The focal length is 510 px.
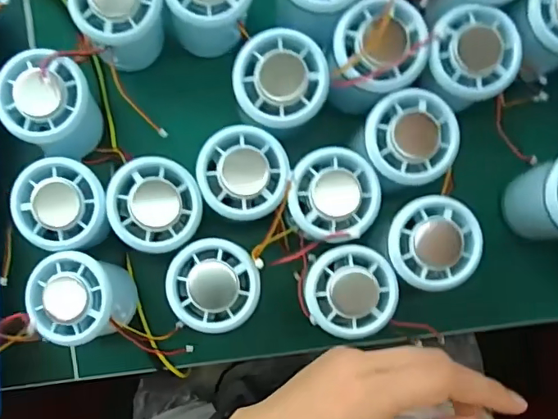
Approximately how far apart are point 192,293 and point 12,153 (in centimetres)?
16.0

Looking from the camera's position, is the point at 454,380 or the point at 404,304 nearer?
the point at 454,380

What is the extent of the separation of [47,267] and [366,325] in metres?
0.202

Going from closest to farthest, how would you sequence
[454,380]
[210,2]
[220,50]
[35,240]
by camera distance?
[454,380] < [35,240] < [210,2] < [220,50]

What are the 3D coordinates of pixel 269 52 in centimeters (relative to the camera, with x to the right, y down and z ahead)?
(-0.8, -9.3, 32.8)

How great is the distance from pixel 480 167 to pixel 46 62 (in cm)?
31.0

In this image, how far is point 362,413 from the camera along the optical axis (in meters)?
0.245

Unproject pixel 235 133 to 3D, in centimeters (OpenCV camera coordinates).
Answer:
(-2.9, -4.6, 32.5)

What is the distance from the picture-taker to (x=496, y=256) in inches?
15.87

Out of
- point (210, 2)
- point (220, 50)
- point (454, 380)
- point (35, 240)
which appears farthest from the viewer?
point (220, 50)

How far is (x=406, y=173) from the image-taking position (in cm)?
33.4

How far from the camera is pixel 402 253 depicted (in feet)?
1.081

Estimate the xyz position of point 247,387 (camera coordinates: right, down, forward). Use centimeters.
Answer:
(-2.2, 12.3, 33.5)

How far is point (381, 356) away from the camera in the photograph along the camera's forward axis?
0.277m

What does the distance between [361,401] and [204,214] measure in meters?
0.146

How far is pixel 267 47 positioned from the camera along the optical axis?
1.081 ft

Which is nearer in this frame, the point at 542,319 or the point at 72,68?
the point at 72,68

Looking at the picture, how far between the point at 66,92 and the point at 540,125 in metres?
0.333

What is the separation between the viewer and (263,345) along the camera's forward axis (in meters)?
0.386

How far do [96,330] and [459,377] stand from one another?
201 millimetres

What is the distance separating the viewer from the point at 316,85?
33.1 cm

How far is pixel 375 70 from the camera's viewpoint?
1.111ft

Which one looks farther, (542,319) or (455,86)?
(542,319)
